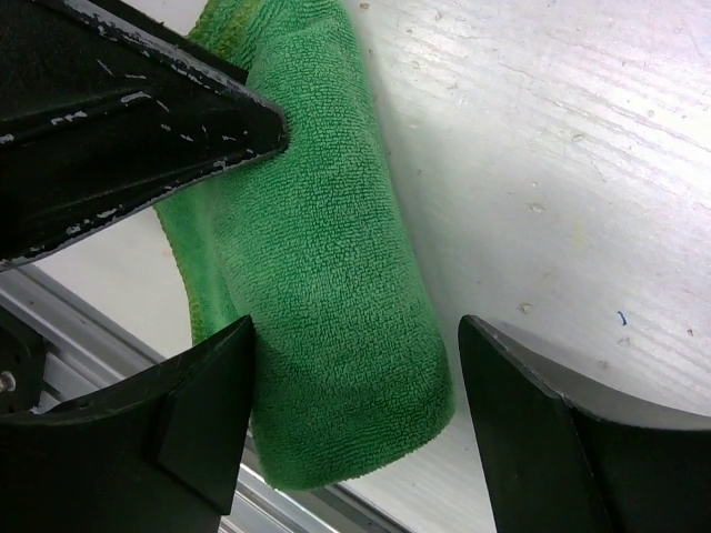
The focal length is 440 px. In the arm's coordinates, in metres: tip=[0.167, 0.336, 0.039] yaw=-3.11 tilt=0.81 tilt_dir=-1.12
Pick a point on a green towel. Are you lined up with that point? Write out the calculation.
Green towel: pixel (292, 241)
Where the gripper would land, going straight down: (360, 325)
Error right in the image ≈ -0.010 m
Error up in the image ≈ 0.030 m
Image right, in the arm's axes = (cos(yaw), sin(yaw)) = (cos(-3.11), sin(-3.11)) = (-1.000, -0.032)
Image up, in the arm's axes = (-sin(yaw), cos(yaw)) = (0.032, -1.000)
Move = error right · image right + error up · image up = -0.010 · (-1.000, -0.032) + 0.030 · (0.032, -1.000) = (0.011, -0.030) m
Target = tip + move = (0.167, 0.336) + (0.011, -0.030) = (0.178, 0.306) m
Length of the move = √(0.011² + (-0.030)²) = 0.032 m
Lined up (within 0.02 m)? 0.032 ≥ 0.02, so no
